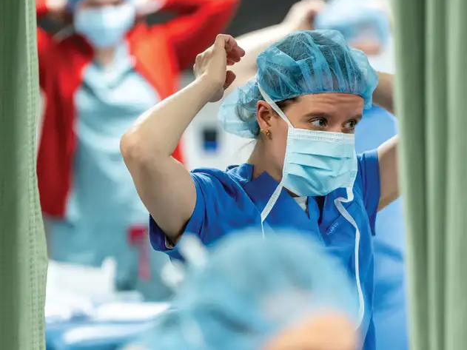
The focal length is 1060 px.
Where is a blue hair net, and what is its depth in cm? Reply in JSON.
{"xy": [300, 76], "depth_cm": 143.2}
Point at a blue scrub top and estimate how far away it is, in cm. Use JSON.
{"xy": [106, 177], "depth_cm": 263.4}
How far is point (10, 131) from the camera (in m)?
1.238
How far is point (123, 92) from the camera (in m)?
2.577
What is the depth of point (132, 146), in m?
1.340
